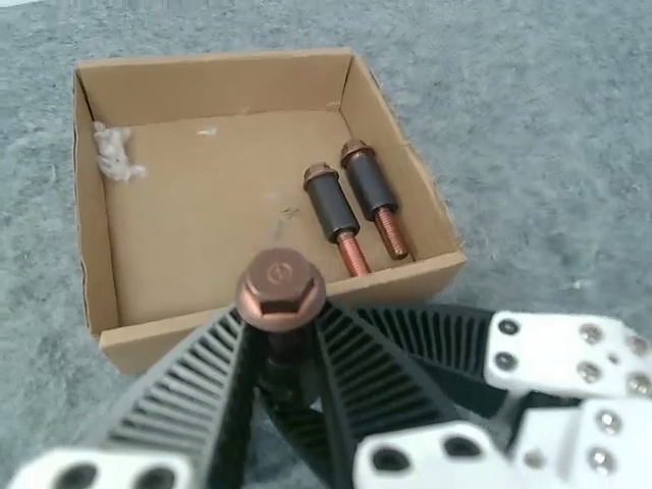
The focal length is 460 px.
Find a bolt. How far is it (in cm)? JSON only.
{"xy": [280, 290], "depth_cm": 10.0}
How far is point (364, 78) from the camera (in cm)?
27.1
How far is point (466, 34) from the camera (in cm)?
37.2
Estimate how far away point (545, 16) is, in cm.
39.9
